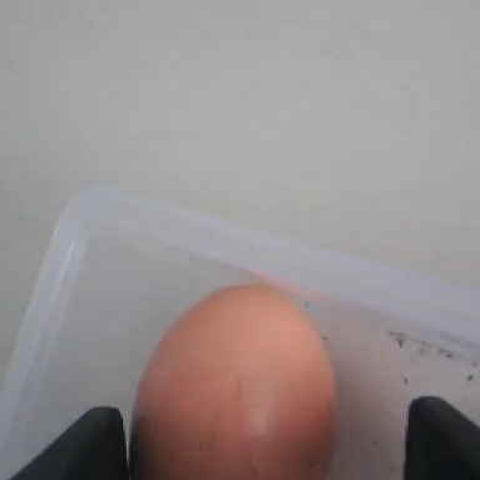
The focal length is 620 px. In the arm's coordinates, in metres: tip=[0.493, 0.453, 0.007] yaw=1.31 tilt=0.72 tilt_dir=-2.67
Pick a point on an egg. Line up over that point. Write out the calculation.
Egg: at (232, 441)
Spot straight below the gripper: (265, 450)
Offset right in the image ≈ 0.002 m
Offset up in the image ≈ 0.004 m
Image right, in the arm's axes = (cos(yaw), sin(yaw)) = (cos(1.31), sin(1.31)) = (0.258, 0.966)
Image up, in the arm's axes = (-sin(yaw), cos(yaw)) = (-0.966, 0.258)
Move = offset right × image right + offset up × image up = 0.002 × (0.258, 0.966) + 0.004 × (-0.966, 0.258) = (-0.003, 0.003) m
Goal = tip + move = (0.493, 0.453) + (-0.003, 0.003) = (0.490, 0.456) m
Length of the move = √((-0.003)² + 0.003²) = 0.004 m
Lined up already (within 0.02 m)? 0.004 < 0.02, so yes
